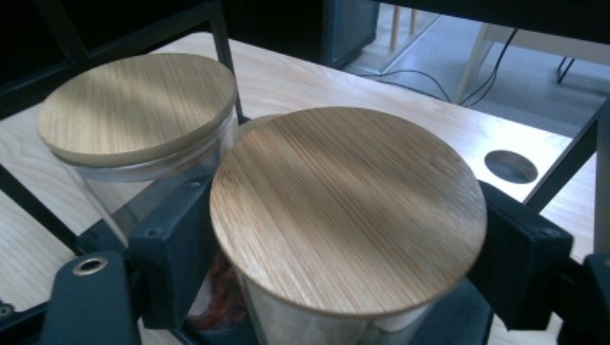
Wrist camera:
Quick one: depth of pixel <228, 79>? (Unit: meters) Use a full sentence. The estimated depth of pixel <228, 79> from the camera is 0.120 m.
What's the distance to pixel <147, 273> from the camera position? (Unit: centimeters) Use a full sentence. From the lens, pixel <147, 273> is about 6.5 cm away.
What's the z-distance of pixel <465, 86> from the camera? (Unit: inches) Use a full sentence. In this image, the depth of pixel <465, 86> is roughly 58.2 in.
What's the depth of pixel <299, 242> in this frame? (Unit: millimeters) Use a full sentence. From where the picture was taken, pixel <299, 242> is about 68 mm away.
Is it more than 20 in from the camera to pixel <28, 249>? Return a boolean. false
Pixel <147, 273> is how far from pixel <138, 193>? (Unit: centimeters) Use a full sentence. The vector from pixel <138, 193> to pixel <147, 273> has a length of 5.0 cm.
